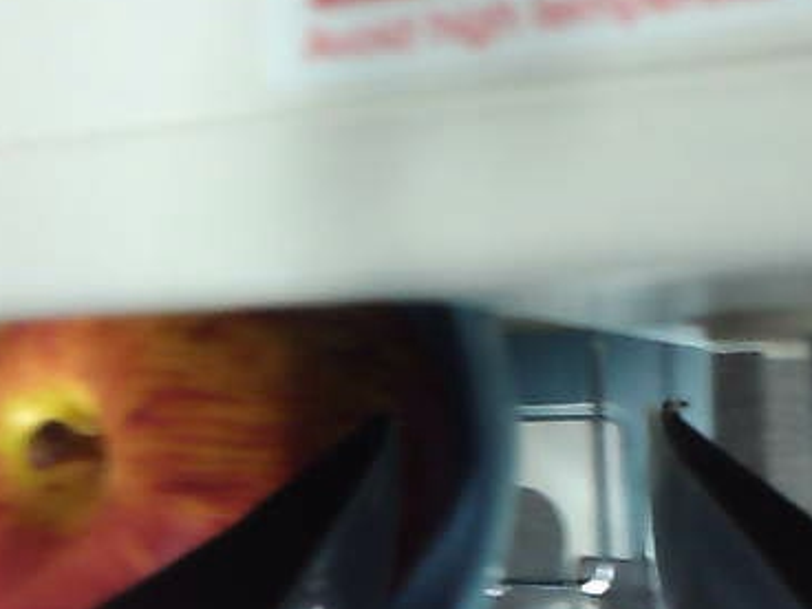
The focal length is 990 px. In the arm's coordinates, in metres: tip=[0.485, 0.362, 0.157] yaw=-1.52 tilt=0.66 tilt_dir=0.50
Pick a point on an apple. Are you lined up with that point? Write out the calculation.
Apple: at (140, 460)
Going straight down, the gripper lands at: (530, 438)
Error right in the image ≈ -0.039 m
Error up in the image ≈ -0.003 m
Image right, in the arm's axes = (cos(yaw), sin(yaw)) = (cos(-1.52), sin(-1.52)) = (0.051, -0.999)
Image up, in the arm's axes = (-sin(yaw), cos(yaw)) = (0.999, 0.051)
Move = error right · image right + error up · image up = -0.039 · (0.051, -0.999) + (-0.003) · (0.999, 0.051) = (-0.005, 0.039) m
Target = tip + move = (0.485, 0.362) + (-0.005, 0.039) = (0.480, 0.401) m
Distance to move = √((-0.005)² + 0.039²) = 0.039 m
Lined up (within 0.02 m)? 0.039 ≥ 0.02, so no
